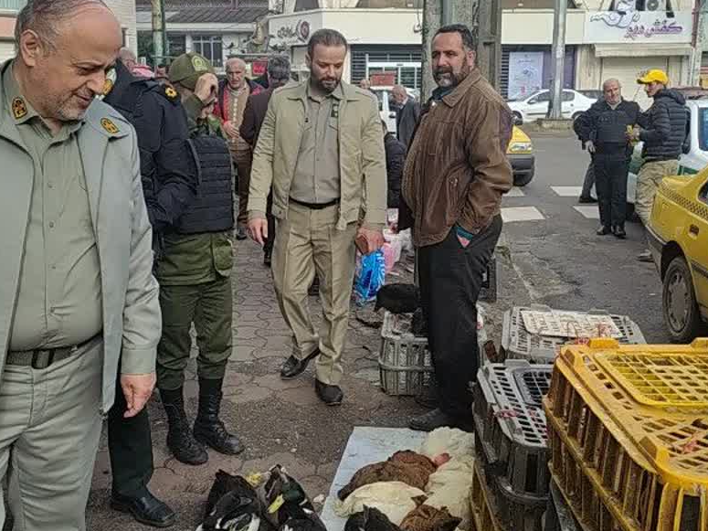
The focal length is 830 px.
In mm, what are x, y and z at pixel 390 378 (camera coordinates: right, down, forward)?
(218, 678, 5030)

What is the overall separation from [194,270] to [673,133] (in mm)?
7400

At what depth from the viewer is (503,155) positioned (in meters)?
4.46

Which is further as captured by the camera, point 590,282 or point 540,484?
point 590,282

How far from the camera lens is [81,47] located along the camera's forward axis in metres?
2.33

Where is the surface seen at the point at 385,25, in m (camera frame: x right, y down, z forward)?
(1.56, -12.16, 41.85)

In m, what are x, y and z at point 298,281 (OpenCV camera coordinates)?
(-0.34, 0.10, 5.13)

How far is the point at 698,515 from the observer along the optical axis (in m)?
1.83

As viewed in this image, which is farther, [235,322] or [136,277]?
[235,322]

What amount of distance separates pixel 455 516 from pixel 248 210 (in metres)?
2.38

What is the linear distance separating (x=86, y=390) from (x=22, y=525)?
473 millimetres

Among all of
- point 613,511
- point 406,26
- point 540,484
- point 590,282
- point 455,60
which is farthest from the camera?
point 406,26

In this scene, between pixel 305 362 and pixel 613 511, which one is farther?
pixel 305 362

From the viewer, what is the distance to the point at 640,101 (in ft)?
125

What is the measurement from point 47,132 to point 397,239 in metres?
5.96

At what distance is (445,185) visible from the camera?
4.51 meters

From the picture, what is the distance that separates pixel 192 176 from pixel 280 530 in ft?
5.75

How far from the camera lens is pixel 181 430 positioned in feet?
14.5

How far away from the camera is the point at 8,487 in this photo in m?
2.68

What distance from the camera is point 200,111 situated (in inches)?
171

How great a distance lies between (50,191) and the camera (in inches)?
96.0

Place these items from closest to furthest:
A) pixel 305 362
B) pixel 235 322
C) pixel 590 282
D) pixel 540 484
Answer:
pixel 540 484, pixel 305 362, pixel 235 322, pixel 590 282

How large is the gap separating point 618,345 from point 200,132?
2.44 m
